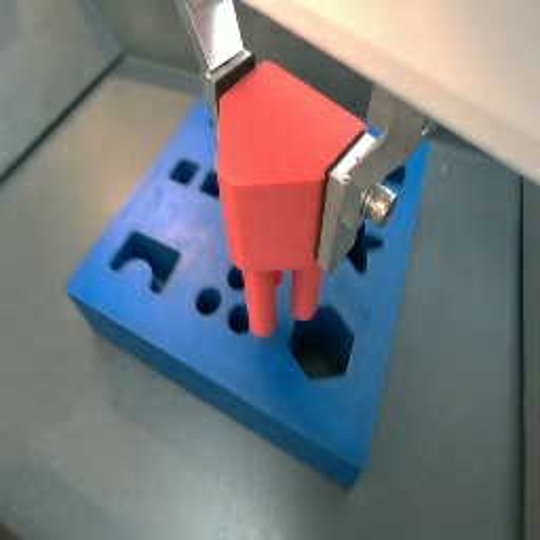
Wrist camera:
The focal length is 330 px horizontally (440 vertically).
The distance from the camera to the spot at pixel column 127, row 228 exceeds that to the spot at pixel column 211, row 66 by 13.8 centimeters.
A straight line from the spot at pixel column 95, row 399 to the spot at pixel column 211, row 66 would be 21.9 centimeters long.
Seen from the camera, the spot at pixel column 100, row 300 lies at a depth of 24.1 centimeters.
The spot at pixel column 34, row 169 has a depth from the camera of 39.0 centimeters.
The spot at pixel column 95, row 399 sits 25.9 centimeters from the camera.
